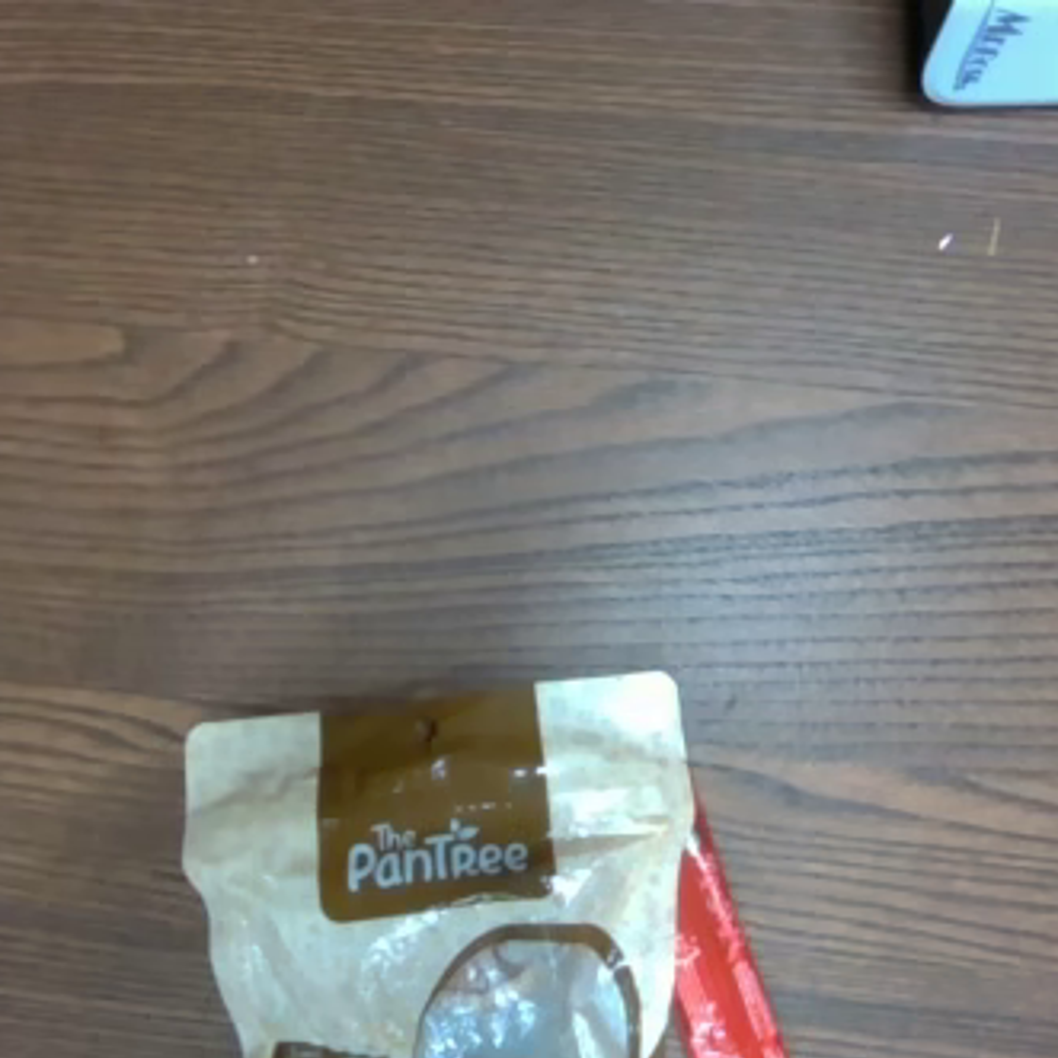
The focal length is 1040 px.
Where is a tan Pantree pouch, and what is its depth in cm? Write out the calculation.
Location: (433, 845)
Edge pixels: (209, 912), (672, 912)
Apparent size = 672 − 209 = 463 px
Actual size ≈ 14.2 cm
Depth = focal length × actual size ÷ apparent size = 1040 × 14.2 ÷ 463 = 31.9 cm
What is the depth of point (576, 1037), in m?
0.312
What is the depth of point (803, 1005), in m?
0.325
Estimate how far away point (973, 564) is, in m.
0.336
